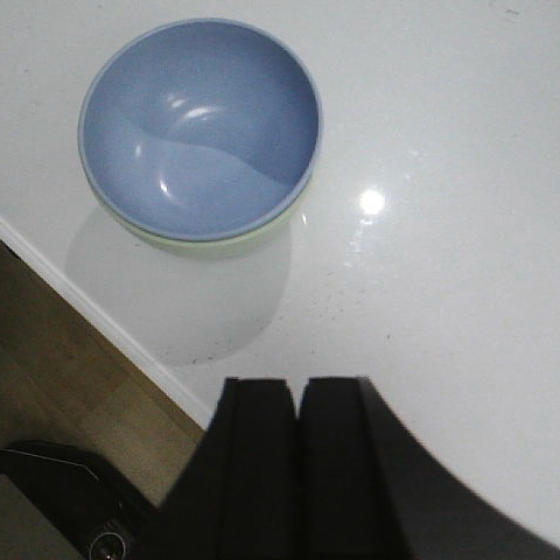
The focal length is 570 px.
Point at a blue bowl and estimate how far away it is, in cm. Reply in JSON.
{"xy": [201, 123], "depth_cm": 37.4}
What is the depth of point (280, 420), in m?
0.10
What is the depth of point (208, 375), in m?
0.33
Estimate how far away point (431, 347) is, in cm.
34.5
